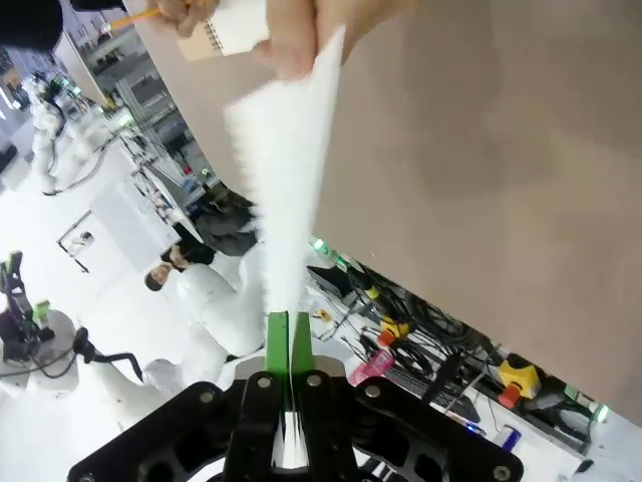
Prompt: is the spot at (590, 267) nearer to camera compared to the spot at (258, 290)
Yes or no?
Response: Yes

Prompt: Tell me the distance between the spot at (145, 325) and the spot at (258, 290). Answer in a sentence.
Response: The real-world distance between the spot at (145, 325) and the spot at (258, 290) is approximately 195.4 centimeters.

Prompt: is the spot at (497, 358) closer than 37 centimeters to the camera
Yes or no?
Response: No

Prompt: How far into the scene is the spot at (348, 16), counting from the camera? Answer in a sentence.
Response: The distance between the lens and the spot at (348, 16) is 12.1 centimeters.

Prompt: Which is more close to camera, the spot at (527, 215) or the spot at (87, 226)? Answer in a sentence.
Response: Looking at the spot at (527, 215) and the spot at (87, 226), the camera sits closer to the spot at (527, 215).

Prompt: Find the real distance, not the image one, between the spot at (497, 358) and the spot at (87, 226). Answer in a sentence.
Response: The straight-line distance between the spot at (497, 358) and the spot at (87, 226) is 239.9 centimeters.

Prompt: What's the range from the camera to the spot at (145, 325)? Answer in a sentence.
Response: In camera coordinates, the spot at (145, 325) has a depth of 231.9 centimeters.

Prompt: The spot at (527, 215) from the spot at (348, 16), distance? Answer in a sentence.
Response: The Euclidean distance from the spot at (527, 215) to the spot at (348, 16) measures 21.1 centimeters.

